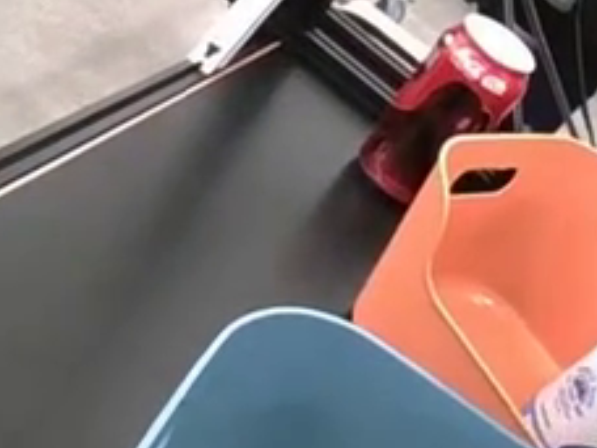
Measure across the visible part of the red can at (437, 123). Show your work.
True size: about 12.6 cm
Opposite edges: (386, 189), (509, 33)
Apparent size = sqrt((509 - 386)^2 + (189 - 33)^2) = 199 px
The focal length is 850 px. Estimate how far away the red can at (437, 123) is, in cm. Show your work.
Distance = focal length * true size / apparent size = 850 * 12.6 / 199 = 53.8 cm
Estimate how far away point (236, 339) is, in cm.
28.9
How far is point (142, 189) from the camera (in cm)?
49.6
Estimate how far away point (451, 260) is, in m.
0.544
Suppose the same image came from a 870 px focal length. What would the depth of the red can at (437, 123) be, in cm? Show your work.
Distance = focal length * true size / apparent size = 870 * 12.6 / 199 = 55.1 cm
